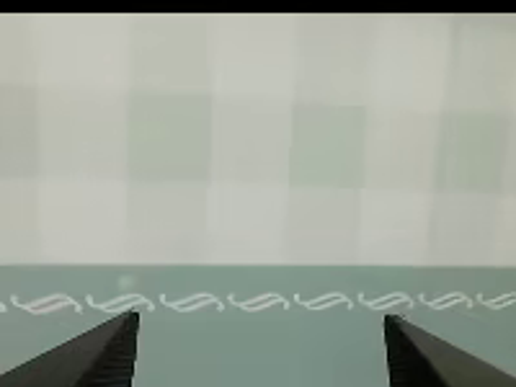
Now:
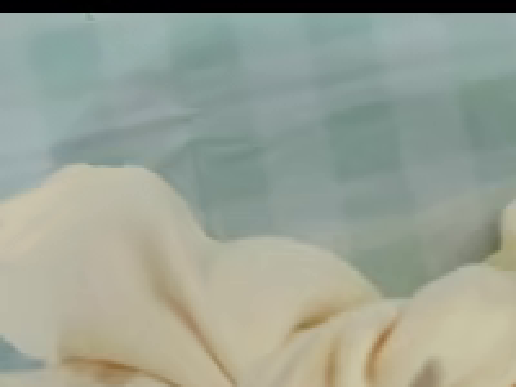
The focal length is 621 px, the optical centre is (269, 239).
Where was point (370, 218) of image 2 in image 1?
out of view
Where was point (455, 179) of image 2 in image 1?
out of view
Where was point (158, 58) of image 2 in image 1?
out of view
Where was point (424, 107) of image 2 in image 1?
out of view
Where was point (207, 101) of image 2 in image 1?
out of view
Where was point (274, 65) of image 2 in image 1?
out of view
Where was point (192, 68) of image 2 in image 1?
out of view
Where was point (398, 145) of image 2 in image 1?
out of view
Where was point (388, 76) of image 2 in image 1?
out of view
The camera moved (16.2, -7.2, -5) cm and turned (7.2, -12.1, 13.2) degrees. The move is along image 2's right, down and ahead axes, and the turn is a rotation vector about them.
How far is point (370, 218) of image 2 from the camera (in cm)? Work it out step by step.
Match in image 1: out of view, so can't triangulate
Estimated depth ≈ 35.6 cm
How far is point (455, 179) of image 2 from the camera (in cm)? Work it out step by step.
Match in image 1: out of view, so can't triangulate
Estimated depth ≈ 35.6 cm
